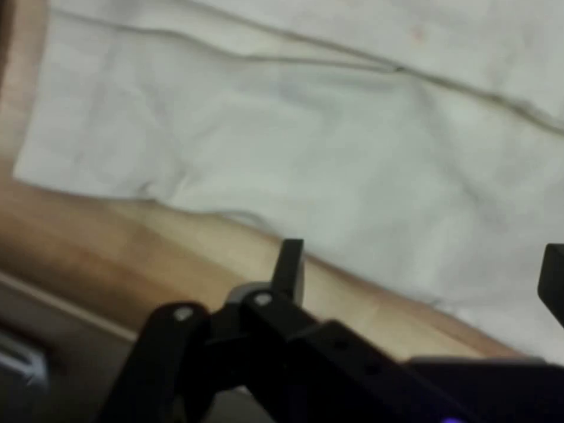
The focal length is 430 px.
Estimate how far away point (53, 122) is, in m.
0.23
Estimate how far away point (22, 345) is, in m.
0.24
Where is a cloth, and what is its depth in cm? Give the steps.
Position in the image: (206, 115)
Edge pixels: (339, 266), (405, 70)
Size in the image = √((405 − 339)² + (266 − 70)²) = 207 px
Physical size ≈ 10.9 cm
Distance from the camera = focal length × physical size ÷ size in the image = 430 × 10.9 ÷ 207 = 22.6 cm
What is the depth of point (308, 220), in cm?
23.4
